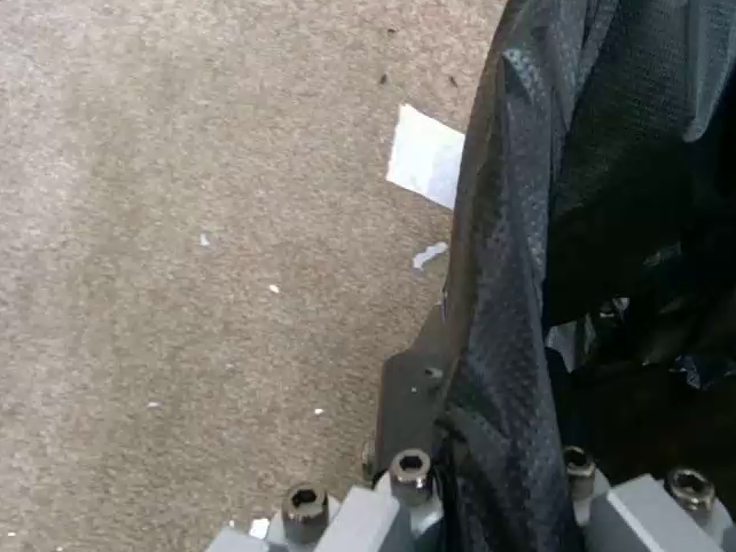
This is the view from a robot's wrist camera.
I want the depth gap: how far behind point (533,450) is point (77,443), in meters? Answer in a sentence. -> The front-to-back separation from point (533,450) back to point (77,443) is 0.222 metres.
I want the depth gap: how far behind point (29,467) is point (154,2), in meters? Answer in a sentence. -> The front-to-back separation from point (29,467) back to point (154,2) is 0.085 metres.
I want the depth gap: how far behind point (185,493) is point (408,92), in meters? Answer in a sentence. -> The front-to-back separation from point (185,493) back to point (408,92) is 0.098 metres.
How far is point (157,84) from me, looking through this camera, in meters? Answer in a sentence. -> The estimated depth of point (157,84) from the camera is 0.382 metres.
